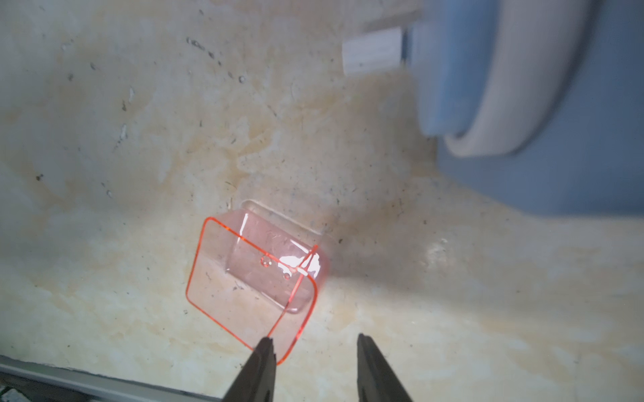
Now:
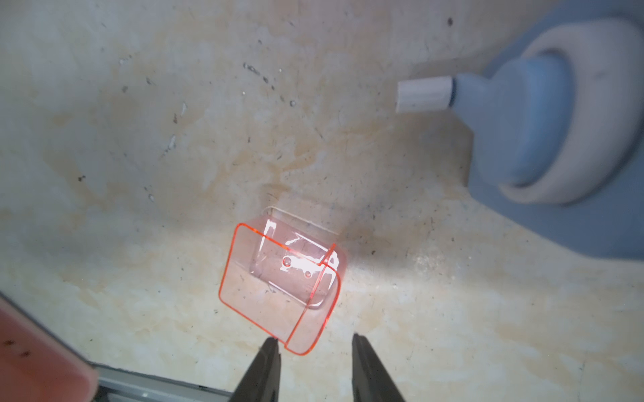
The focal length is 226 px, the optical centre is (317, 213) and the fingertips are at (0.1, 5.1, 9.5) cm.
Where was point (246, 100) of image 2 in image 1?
[193, 80]
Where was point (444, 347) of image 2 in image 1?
[424, 343]
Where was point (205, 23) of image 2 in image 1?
out of view
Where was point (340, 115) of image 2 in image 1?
[293, 89]
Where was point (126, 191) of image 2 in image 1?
[84, 188]
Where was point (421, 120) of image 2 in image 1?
[380, 87]
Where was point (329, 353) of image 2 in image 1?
[303, 352]
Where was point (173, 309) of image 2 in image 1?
[144, 311]
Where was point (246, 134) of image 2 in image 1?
[197, 118]
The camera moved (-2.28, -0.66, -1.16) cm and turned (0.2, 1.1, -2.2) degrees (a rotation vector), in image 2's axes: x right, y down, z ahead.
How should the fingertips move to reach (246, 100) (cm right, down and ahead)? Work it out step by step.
In image 1: (193, 80)
Lens distortion: small
Without the rotation = (193, 80) rotated by (-0.2, -1.1, 2.2) degrees = (193, 75)
Shift in x = 193 - 246 = -53 px
Pixels from centre = 193 - 317 = -124 px
Depth = (focal length × move right - pixels from centre × move ahead) / shift = (226 × (-2.28) - (-124) × (-1.16)) / (-53) = (-515.28 - 143.84) / (-53) = -659.12 / (-53) = 12.4 cm
Right of the camera ≈ -3.9 cm
Down from the camera ≈ -5.8 cm
From the fingertips = (right, down, depth) - fingertips = (-3.9, -5.8, 12.4) - (0.1, 5.1, 9.5) = (-4.0, -10.9, 2.9) cm
Between the fingers? no
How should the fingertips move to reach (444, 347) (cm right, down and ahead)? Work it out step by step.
In image 1: (424, 343)
Lens distortion: small
Without the rotation = (424, 343) rotated by (-0.2, -1.1, 2.2) degrees = (414, 347)
Shift in x = 414 - 444 = -30 px
Pixels from centre = 414 - 317 = 97 px
Depth = (focal length × move right - pixels from centre × move ahead) / shift = (226 × (-2.28) - 97 × (-1.16)) / (-30) = (-515.28 - (-112.52)) / (-30) = -402.76 / (-30) = 13.4 cm
Right of the camera ≈ 7.6 cm
Down from the camera ≈ 7.4 cm
From the fingertips = (right, down, depth) - fingertips = (7.6, 7.4, 13.4) - (0.1, 5.1, 9.5) = (7.5, 2.3, 3.9) cm
Between the fingers? no
